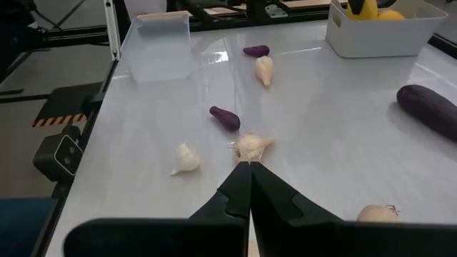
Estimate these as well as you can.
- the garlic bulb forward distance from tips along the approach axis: 16.3 centimeters
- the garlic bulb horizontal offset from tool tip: right 1.7 centimeters
